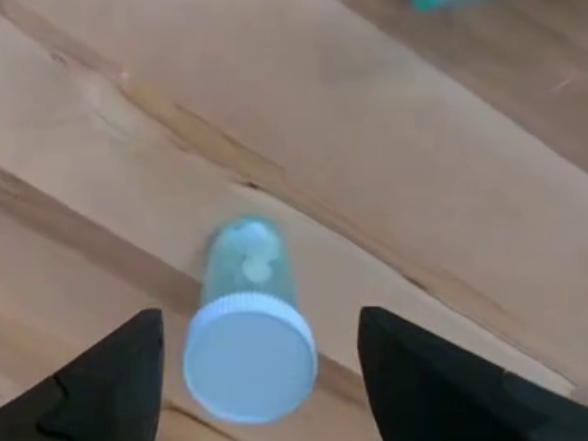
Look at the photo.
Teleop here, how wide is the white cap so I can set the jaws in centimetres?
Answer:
2.5
